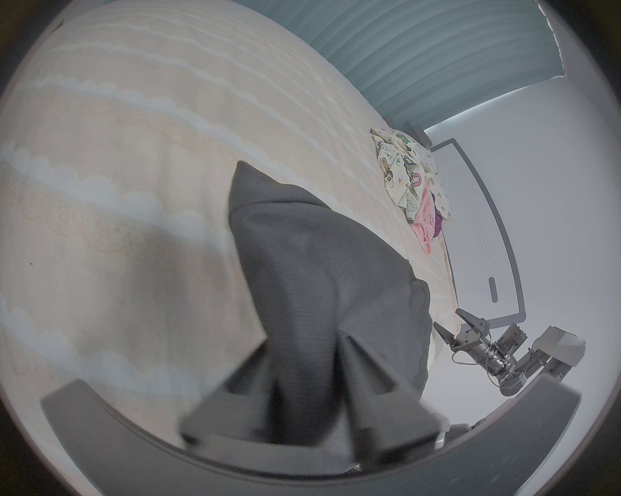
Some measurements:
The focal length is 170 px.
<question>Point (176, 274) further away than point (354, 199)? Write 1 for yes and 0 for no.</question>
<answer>0</answer>
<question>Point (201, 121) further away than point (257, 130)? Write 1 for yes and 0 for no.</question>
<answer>0</answer>
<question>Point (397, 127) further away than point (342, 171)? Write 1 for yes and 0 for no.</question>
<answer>1</answer>
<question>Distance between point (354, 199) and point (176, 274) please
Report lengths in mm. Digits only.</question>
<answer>202</answer>
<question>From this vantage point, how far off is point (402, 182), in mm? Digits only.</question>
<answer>353</answer>
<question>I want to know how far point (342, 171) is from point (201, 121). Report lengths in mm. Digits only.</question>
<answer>170</answer>
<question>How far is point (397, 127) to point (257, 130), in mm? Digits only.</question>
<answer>1919</answer>
